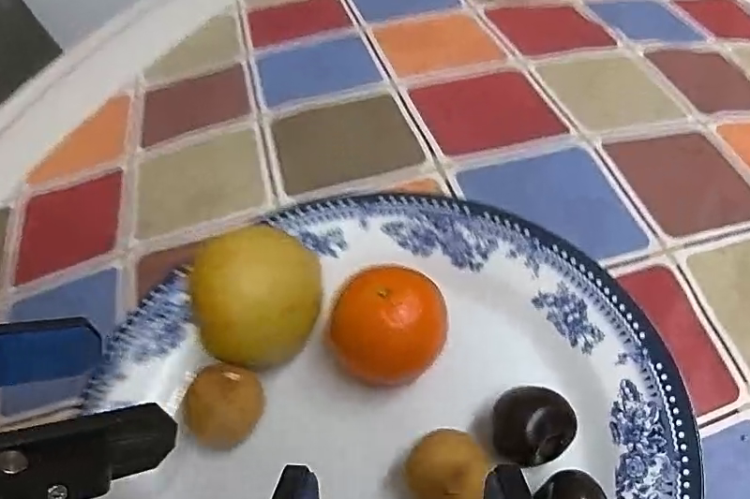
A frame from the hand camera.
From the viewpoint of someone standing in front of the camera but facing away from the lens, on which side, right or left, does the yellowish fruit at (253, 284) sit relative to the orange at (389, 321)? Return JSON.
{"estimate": "left"}
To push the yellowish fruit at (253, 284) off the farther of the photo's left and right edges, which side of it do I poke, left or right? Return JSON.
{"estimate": "left"}
